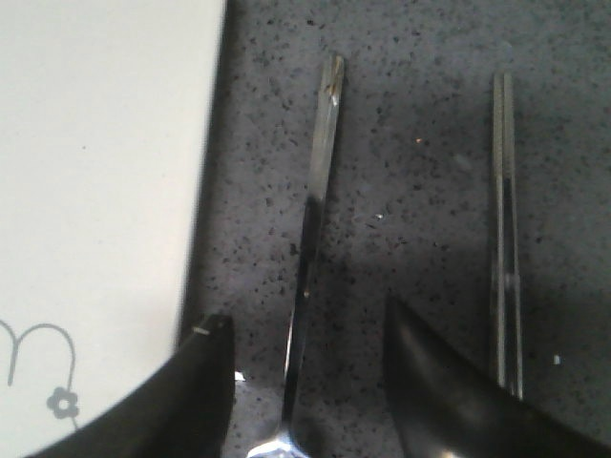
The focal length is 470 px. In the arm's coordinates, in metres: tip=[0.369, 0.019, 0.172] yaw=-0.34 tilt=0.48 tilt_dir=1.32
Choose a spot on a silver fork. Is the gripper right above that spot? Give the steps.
Silver fork: pixel (329, 93)
Spot straight below the gripper: (320, 322)
Error right in the image ≈ 0.005 m
Error up in the image ≈ 0.087 m
Image right, in the arm's axes = (cos(yaw), sin(yaw)) = (cos(-0.34), sin(-0.34)) = (0.943, -0.333)
Image up, in the arm's axes = (-sin(yaw), cos(yaw)) = (0.333, 0.943)
Move = error right * image right + error up * image up = 0.005 * (0.943, -0.333) + 0.087 * (0.333, 0.943) = (0.034, 0.080) m
Target = tip + move = (0.369, 0.019) + (0.034, 0.080) = (0.403, 0.099) m
Distance to move = sqrt(0.034^2 + 0.080^2) = 0.087 m
Lined up (within 0.02 m)? 0.087 >= 0.02, so no
